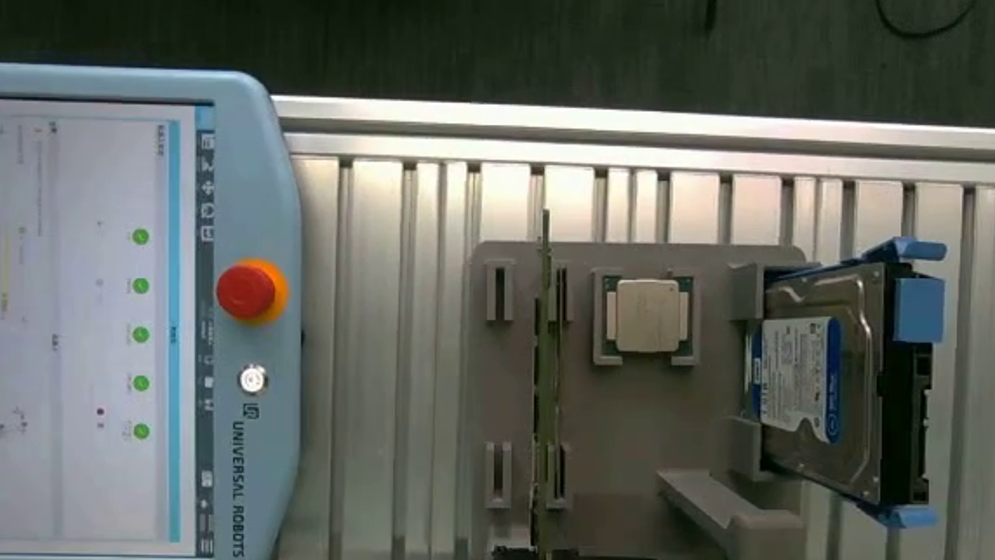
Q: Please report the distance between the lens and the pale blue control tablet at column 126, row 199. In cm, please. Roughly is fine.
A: 39 cm
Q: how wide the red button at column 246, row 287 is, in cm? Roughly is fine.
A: 3 cm
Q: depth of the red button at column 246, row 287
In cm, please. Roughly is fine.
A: 37 cm
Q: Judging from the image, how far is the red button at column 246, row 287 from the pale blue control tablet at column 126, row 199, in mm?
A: 94 mm
